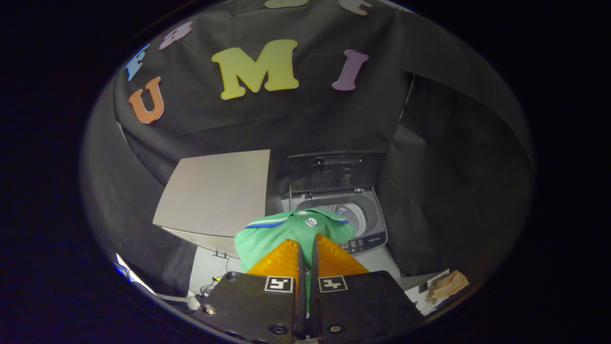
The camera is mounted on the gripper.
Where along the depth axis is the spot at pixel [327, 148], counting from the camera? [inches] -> 38.0 inches
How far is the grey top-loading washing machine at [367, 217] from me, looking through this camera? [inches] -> 24.2 inches
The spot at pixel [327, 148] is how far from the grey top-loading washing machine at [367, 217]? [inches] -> 21.8 inches
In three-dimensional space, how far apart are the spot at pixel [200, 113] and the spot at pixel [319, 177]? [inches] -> 26.7 inches
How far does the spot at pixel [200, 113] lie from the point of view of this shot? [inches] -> 22.0 inches
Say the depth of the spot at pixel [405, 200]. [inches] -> 33.3 inches
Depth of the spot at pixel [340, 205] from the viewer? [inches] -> 26.3 inches
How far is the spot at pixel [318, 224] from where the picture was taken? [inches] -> 5.5 inches
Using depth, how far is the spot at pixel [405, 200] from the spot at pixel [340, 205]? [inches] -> 20.2 inches
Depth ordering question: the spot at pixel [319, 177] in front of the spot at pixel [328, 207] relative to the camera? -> yes
